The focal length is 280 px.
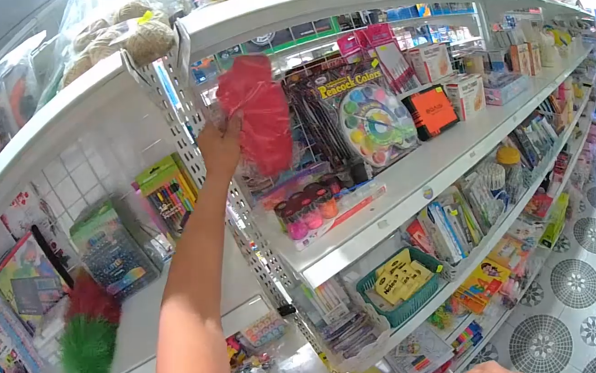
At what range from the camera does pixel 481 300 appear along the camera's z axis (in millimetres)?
803

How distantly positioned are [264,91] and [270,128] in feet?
0.235

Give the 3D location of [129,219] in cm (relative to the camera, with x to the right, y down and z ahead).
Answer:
(-40.1, 6.9, 57.1)

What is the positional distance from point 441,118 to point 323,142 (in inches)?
11.68

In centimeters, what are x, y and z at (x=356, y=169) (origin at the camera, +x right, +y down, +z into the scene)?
(10.5, -3.1, 49.8)

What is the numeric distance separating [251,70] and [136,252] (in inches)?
16.34

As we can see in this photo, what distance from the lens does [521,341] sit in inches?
36.43

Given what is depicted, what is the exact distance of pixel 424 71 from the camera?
0.668 meters

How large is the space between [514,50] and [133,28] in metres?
1.196

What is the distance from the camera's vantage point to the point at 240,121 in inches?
17.42

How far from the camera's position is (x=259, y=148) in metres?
0.501

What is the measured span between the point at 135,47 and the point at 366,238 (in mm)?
423

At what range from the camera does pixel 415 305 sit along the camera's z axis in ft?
1.886

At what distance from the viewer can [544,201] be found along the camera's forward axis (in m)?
1.030

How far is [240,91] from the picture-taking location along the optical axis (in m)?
0.401

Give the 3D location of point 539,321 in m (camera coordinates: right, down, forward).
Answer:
(1.325, 0.717, 0.961)

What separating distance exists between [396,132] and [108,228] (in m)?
0.625

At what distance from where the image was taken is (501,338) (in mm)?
1013
